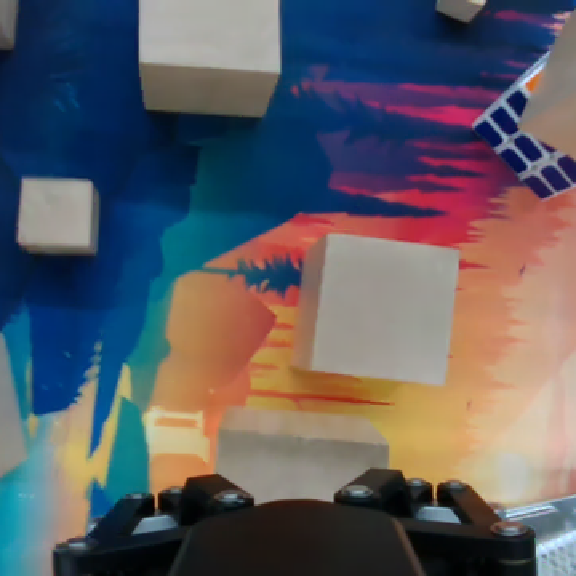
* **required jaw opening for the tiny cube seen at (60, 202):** 33 mm.
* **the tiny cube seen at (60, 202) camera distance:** 317 mm.
